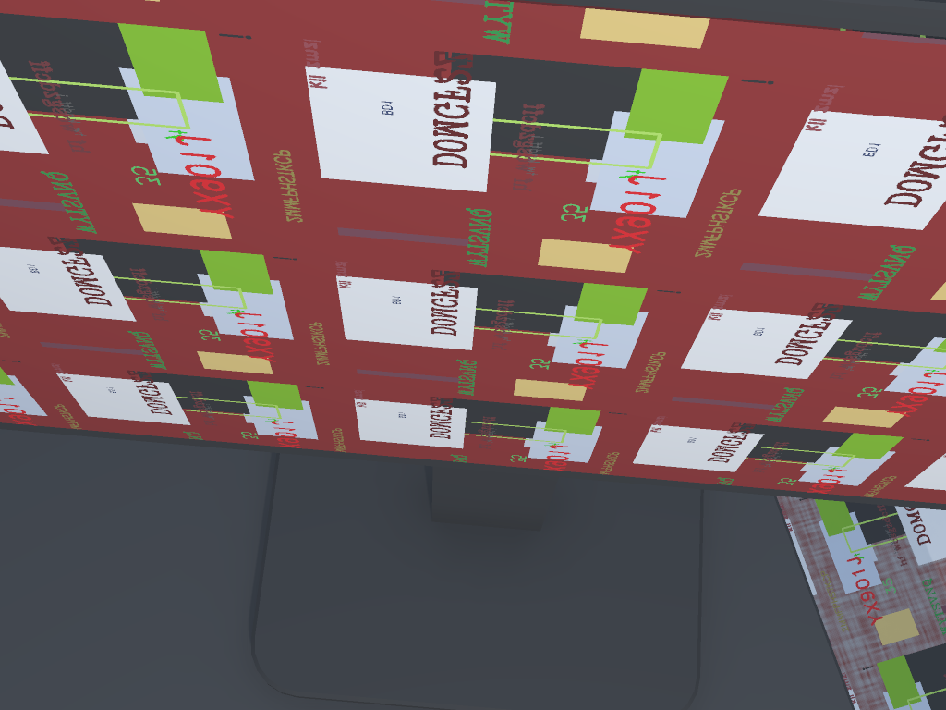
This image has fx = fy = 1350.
The distance between the camera and the surface at (x=514, y=253) comes out to 14 inches.
The surface at (x=514, y=253) and the surface at (x=457, y=477) are 10 inches apart.
The distance between the camera and the surface at (x=672, y=551) comes out to 27 inches.
The estimated distance from the surface at (x=828, y=531) to the surface at (x=619, y=569) is 38 inches.
The depth at the surface at (x=619, y=569) is 27 inches.
Looking at the surface at (x=457, y=477) and the surface at (x=732, y=313), the camera sits closer to the surface at (x=732, y=313).
